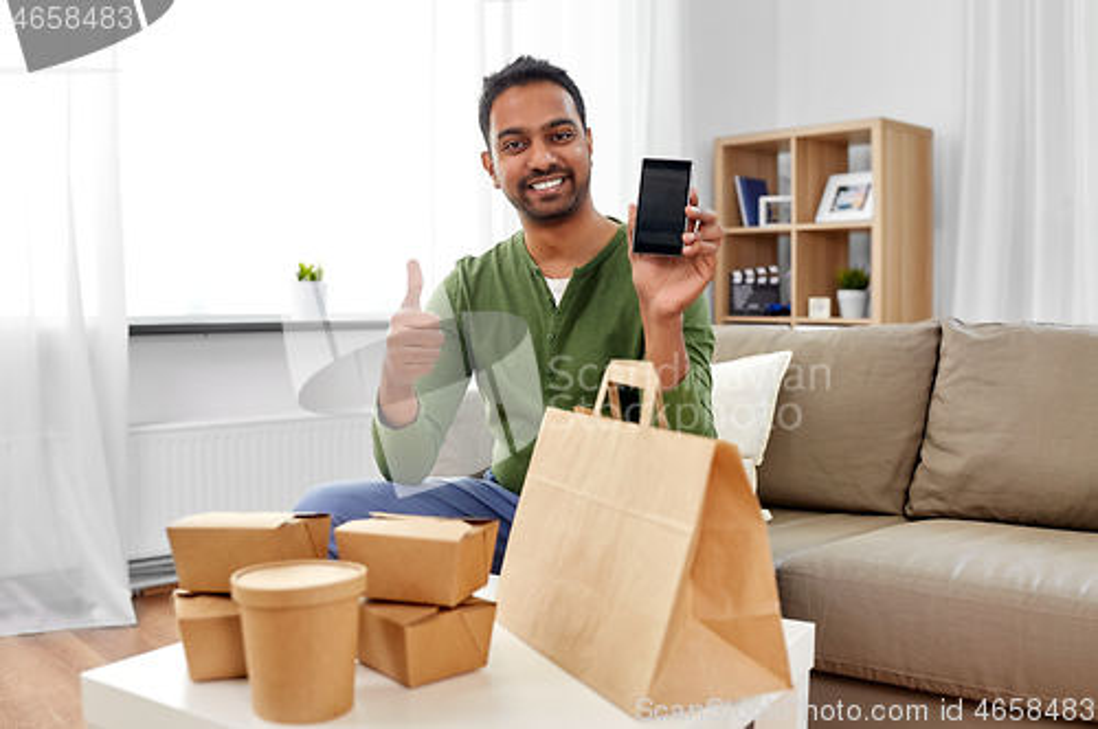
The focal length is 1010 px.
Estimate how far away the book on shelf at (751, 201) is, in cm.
400.4
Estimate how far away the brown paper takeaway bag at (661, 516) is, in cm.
79.3
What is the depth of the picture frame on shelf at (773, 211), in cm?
397.7
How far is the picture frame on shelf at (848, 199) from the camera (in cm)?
376.0
